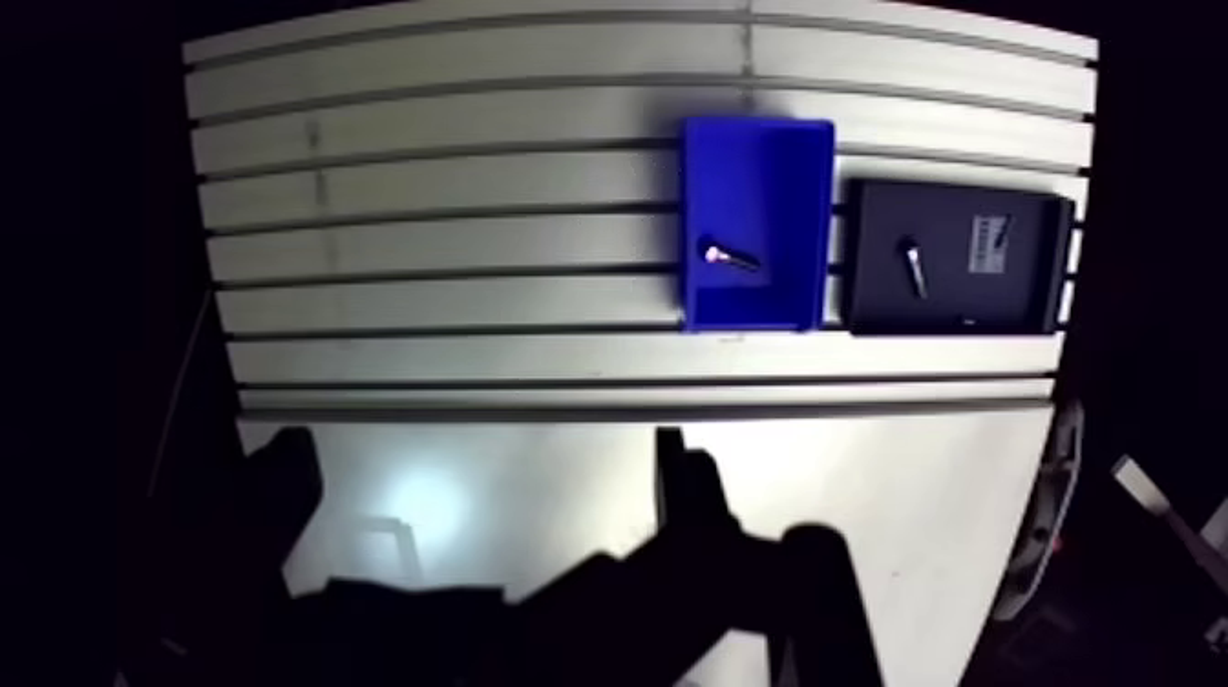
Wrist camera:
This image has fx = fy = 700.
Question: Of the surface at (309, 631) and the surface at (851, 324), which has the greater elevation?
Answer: surface at (309, 631)

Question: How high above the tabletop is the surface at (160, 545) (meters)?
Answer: 0.447

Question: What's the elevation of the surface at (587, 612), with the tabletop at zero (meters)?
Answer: 0.468

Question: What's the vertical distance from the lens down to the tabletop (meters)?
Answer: 0.543

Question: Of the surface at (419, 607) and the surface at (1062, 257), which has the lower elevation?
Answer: surface at (1062, 257)

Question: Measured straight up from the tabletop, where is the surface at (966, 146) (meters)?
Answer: 0.000

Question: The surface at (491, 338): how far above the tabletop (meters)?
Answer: 0.000

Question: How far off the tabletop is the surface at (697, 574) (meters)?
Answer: 0.453

